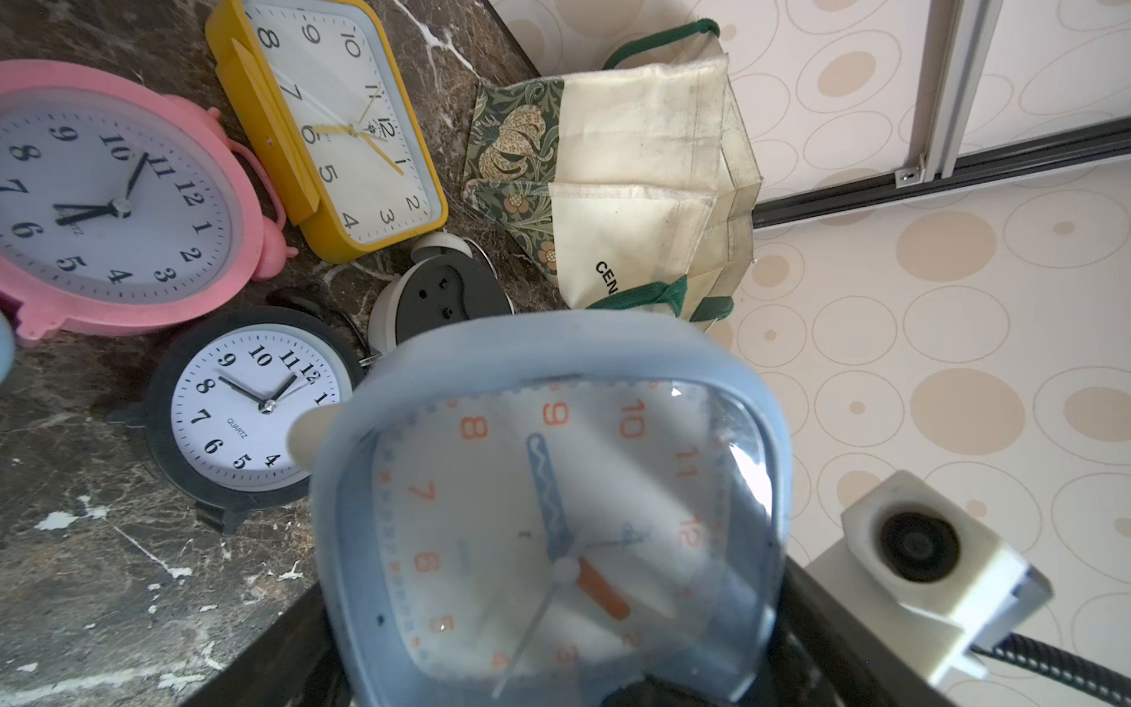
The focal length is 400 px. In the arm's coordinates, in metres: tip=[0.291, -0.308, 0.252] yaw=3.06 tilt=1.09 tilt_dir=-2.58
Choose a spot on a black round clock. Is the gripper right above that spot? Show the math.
Black round clock: at (261, 364)
Going straight down, the gripper lands at: (229, 478)
Error right in the image ≈ 0.012 m
Error up in the image ≈ 0.057 m
Image right, in the arm's axes = (cos(yaw), sin(yaw)) = (cos(3.06), sin(3.06)) = (-0.997, 0.082)
Image up, in the arm's axes = (-sin(yaw), cos(yaw)) = (-0.082, -0.997)
Move = error right × image right + error up × image up = 0.012 × (-0.997, 0.082) + 0.057 × (-0.082, -0.997) = (-0.017, -0.056) m
Goal = tip + move = (0.291, -0.308) + (-0.017, -0.056) = (0.274, -0.364) m
Distance to move = √((-0.017)² + (-0.056)²) = 0.059 m
Lined up (within 0.02 m)? 0.059 ≥ 0.02, so no
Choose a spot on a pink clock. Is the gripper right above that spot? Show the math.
Pink clock: at (139, 234)
Going straight down, the gripper lands at: (229, 478)
Error right in the image ≈ -0.040 m
Error up in the image ≈ 0.112 m
Image right, in the arm's axes = (cos(yaw), sin(yaw)) = (cos(3.06), sin(3.06)) = (-0.997, 0.082)
Image up, in the arm's axes = (-sin(yaw), cos(yaw)) = (-0.082, -0.997)
Move = error right × image right + error up × image up = -0.040 × (-0.997, 0.082) + 0.112 × (-0.082, -0.997) = (0.031, -0.115) m
Goal = tip + move = (0.291, -0.308) + (0.031, -0.115) = (0.322, -0.423) m
Distance to move = √(0.031² + (-0.115)²) = 0.119 m
Lined up (within 0.02 m)? 0.119 ≥ 0.02, so no
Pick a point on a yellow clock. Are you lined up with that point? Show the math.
Yellow clock: at (308, 75)
Going straight down, the gripper lands at: (229, 478)
Error right in the image ≈ 0.025 m
Error up in the image ≈ 0.229 m
Image right, in the arm's axes = (cos(yaw), sin(yaw)) = (cos(3.06), sin(3.06)) = (-0.997, 0.082)
Image up, in the arm's axes = (-sin(yaw), cos(yaw)) = (-0.082, -0.997)
Move = error right × image right + error up × image up = 0.025 × (-0.997, 0.082) + 0.229 × (-0.082, -0.997) = (-0.044, -0.226) m
Goal = tip + move = (0.291, -0.308) + (-0.044, -0.226) = (0.247, -0.534) m
Distance to move = √((-0.044)² + (-0.226)²) = 0.230 m
Lined up (within 0.02 m)? 0.230 ≥ 0.02, so no
